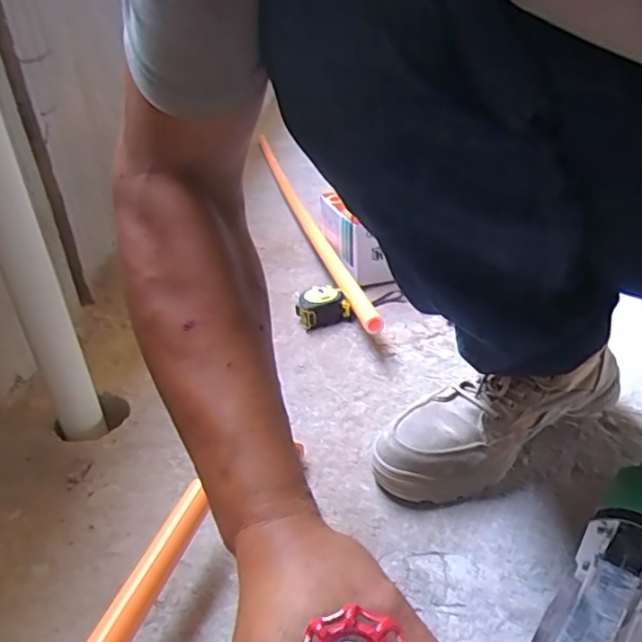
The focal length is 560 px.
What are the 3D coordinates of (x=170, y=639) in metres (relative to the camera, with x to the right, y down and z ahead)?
(-0.115, 0.243, 0.402)

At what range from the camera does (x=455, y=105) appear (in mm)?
258

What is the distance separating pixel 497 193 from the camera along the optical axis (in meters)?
0.29

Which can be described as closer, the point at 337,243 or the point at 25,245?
the point at 25,245

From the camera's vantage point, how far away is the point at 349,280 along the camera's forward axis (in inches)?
33.18

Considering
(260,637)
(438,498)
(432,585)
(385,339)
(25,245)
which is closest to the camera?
(260,637)

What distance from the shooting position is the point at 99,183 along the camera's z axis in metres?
1.02

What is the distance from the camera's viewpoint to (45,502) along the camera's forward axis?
0.55 meters

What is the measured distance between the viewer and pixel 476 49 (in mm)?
246

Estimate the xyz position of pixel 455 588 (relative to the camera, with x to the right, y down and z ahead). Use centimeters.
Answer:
(10.7, 21.3, 43.3)

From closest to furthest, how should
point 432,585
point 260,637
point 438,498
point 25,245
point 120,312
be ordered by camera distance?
point 260,637 → point 432,585 → point 438,498 → point 25,245 → point 120,312

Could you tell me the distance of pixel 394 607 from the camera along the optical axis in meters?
0.26

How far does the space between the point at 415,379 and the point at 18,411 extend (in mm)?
518

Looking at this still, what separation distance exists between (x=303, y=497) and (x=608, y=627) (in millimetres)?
159

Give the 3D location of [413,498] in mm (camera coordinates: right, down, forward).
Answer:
(85, 164, 506)

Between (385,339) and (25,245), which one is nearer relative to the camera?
(25,245)

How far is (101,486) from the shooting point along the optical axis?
1.830 ft

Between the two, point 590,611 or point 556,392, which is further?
point 556,392

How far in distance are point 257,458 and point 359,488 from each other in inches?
10.29

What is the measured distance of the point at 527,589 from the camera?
16.81 inches

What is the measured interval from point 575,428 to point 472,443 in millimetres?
149

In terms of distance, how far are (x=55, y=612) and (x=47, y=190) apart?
630 mm

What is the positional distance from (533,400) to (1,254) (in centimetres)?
54.0
